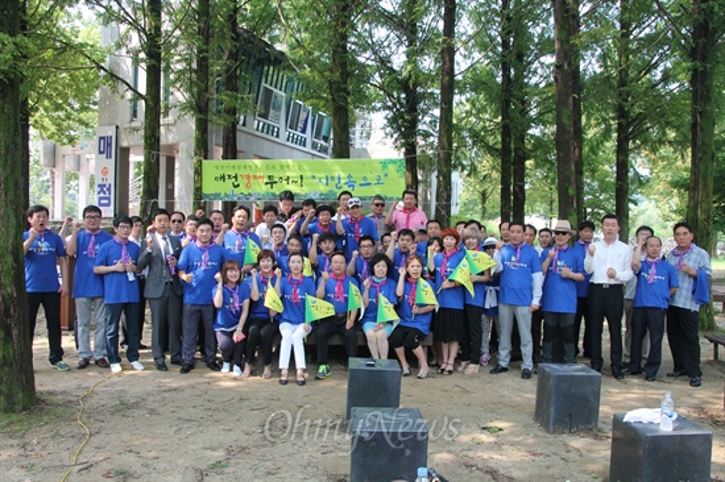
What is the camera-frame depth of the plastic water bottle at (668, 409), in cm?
397.7
